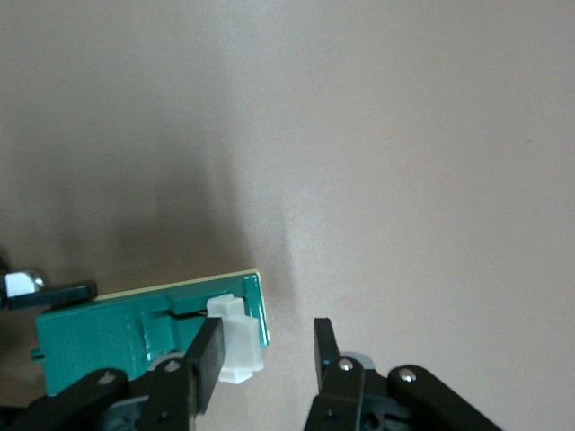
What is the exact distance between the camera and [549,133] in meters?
0.265

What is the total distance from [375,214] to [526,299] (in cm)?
13.7

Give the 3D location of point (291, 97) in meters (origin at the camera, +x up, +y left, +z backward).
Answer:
(0.080, -0.001, -0.233)

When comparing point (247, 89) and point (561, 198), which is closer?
point (247, 89)

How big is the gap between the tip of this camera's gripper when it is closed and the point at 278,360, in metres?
0.076

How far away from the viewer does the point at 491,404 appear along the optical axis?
0.255 m

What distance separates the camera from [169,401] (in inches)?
3.66

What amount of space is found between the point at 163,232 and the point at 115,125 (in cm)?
7.3

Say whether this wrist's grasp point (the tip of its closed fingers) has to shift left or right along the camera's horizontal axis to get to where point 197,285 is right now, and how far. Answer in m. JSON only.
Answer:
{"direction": "left", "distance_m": 0.042}

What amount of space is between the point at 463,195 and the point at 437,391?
18.6cm

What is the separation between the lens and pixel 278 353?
0.756 ft

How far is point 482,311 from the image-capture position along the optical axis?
0.835ft

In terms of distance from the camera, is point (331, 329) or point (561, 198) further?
point (561, 198)

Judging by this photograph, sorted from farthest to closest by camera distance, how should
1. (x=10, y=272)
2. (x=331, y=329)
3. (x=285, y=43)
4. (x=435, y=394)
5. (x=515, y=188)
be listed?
(x=515, y=188) → (x=285, y=43) → (x=10, y=272) → (x=331, y=329) → (x=435, y=394)

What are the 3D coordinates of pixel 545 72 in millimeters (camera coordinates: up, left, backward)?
(111, -197, -265)

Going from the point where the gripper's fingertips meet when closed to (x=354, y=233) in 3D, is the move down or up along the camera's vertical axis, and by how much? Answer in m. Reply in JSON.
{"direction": "up", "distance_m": 0.048}

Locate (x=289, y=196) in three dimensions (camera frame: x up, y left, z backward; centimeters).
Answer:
(1.4, 0.0, -23.2)

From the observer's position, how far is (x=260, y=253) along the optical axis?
0.229 metres

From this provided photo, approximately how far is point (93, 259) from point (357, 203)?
6.80 inches

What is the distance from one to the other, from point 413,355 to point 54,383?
0.727 feet

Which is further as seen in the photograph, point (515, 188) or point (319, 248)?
point (515, 188)

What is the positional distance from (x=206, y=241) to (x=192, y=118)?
80 millimetres

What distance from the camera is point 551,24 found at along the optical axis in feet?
0.873

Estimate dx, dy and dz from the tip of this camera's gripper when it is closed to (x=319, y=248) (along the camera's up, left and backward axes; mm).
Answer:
(39, -31, -72)

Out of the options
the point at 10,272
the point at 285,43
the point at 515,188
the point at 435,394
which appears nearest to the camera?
the point at 435,394

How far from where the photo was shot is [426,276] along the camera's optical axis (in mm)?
248

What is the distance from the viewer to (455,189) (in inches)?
9.91
